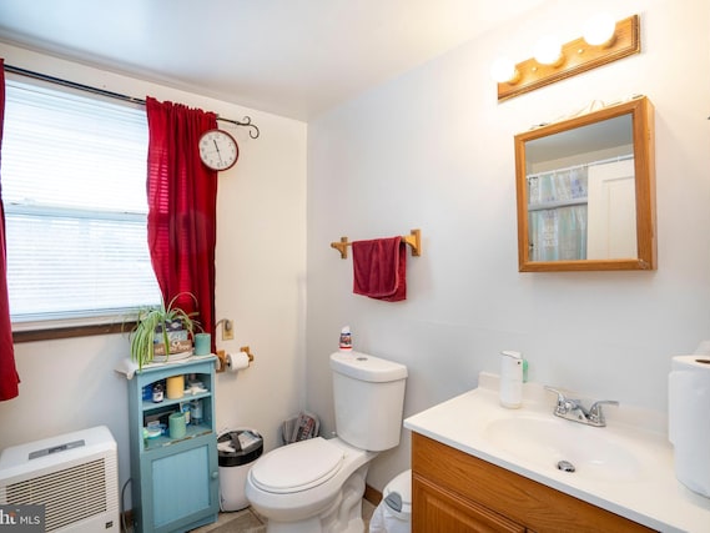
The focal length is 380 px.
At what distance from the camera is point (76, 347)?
1.80m

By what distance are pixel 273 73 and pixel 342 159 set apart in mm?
603

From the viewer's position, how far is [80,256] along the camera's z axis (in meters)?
1.82

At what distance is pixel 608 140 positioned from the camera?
1208 mm

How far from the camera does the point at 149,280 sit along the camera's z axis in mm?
1995

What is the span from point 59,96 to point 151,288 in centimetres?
99

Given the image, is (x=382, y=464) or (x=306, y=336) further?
(x=306, y=336)

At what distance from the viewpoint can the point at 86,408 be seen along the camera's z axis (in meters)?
1.82

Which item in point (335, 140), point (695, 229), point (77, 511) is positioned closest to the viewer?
point (695, 229)

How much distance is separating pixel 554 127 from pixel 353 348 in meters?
1.49

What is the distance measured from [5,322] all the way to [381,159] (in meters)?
1.79

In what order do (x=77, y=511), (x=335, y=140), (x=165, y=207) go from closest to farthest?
(x=77, y=511)
(x=165, y=207)
(x=335, y=140)

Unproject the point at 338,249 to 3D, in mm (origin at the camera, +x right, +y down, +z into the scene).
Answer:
(-97, -105, 2278)

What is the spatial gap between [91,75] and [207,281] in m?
1.15

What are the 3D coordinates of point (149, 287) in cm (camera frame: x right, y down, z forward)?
(-109, 11, 200)

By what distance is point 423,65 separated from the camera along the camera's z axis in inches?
72.4

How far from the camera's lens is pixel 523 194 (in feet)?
4.57

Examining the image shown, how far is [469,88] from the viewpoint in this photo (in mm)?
1653

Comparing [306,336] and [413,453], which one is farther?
[306,336]

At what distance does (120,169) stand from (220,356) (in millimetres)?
1123

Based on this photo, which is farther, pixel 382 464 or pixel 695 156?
pixel 382 464

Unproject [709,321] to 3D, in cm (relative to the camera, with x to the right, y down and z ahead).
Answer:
(101, 16, 107)

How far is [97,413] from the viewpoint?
73.0 inches
